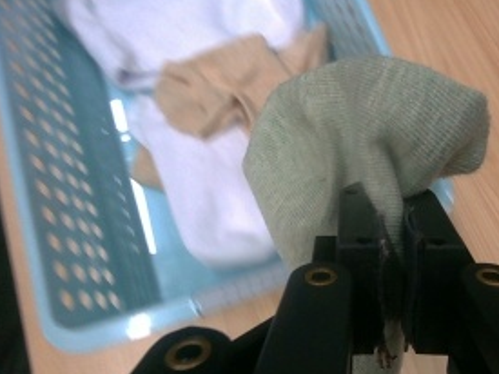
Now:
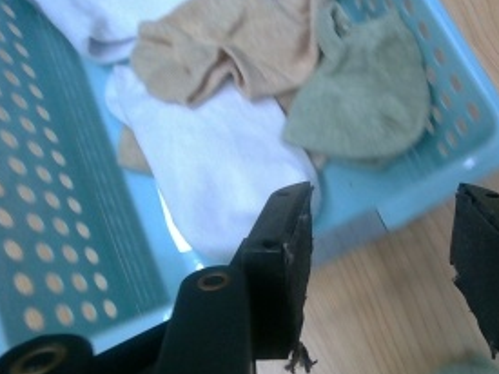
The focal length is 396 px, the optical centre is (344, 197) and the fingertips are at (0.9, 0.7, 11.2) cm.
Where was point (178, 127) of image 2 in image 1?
[192, 156]
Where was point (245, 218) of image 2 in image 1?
[240, 236]
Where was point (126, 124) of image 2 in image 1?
[144, 145]
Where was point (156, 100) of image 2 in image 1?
[174, 130]
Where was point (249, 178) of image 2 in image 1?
[245, 205]
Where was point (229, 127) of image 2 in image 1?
[233, 162]
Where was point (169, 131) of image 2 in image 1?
[184, 158]
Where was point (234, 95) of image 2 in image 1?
[241, 135]
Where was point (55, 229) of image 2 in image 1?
[79, 228]
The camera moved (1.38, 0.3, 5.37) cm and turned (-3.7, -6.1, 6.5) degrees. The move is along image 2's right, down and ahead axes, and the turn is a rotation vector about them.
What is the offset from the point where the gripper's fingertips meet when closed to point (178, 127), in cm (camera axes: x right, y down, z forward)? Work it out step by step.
In image 1: (192, 156)
Lens distortion: small
Without the rotation = (192, 156) rotated by (3.7, 6.1, -6.5) degrees = (233, 147)
Disparity in x = 233 − 178 = 55 px
Pixels from centre = 233 − 344 = -111 px
Depth = (focal length × move right − pixels from centre × move ahead) / disparity = (396 × 1.38 − (-111) × 5.37) / 55 = (546.48 − (-596.07)) / 55 = 1142.55 / 55 = 20.8 cm
Right of the camera = (x − centre x) × depth / focal length = (178 − 344) × 20.8 / 396 = -8.7 cm
Down from the camera = (y − centre y) × depth / focal length = (127 − 197) × 20.8 / 396 = -3.7 cm
From the fingertips = (right, down, depth) − fingertips = (-8.7, -3.7, 20.8) − (0.9, 0.7, 11.2) = (-9.6, -4.4, 9.6) cm
Between the fingers? no
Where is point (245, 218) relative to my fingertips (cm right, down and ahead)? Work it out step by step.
In image 1: (240, 236)
Lens distortion: small
Without the rotation = (240, 236) rotated by (3.7, 6.1, -6.5) degrees = (288, 219)
Disparity in x = 288 − 245 = 43 px
Pixels from centre = 288 − 344 = -56 px
Depth = (focal length × move right − pixels from centre × move ahead) / disparity = (396 × 1.38 − (-56) × 5.37) / 43 = (546.48 − (-300.72)) / 43 = 847.2 / 43 = 19.7 cm
Right of the camera = (x − centre x) × depth / focal length = (245 − 344) × 19.7 / 396 = -4.9 cm
Down from the camera = (y − centre y) × depth / focal length = (218 − 197) × 19.7 / 396 = 1.0 cm
From the fingertips = (right, down, depth) − fingertips = (-4.9, 1.0, 19.7) − (0.9, 0.7, 11.2) = (-5.8, 0.3, 8.5) cm
Between the fingers? no
